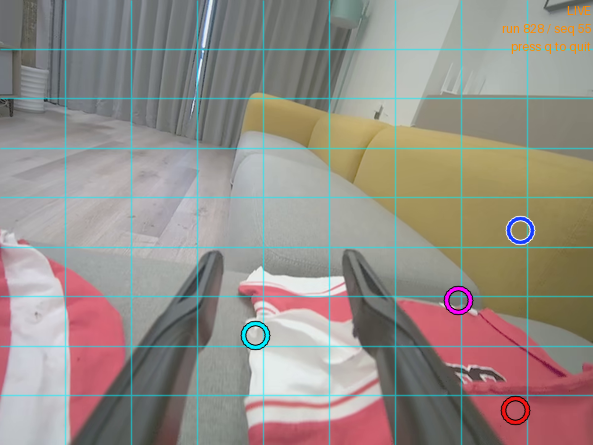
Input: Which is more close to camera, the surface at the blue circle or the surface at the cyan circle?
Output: The surface at the cyan circle.
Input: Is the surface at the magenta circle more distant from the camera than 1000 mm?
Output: No.
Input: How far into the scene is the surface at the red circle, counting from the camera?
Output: 268 mm.
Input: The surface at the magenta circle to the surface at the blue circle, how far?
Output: 229 mm.
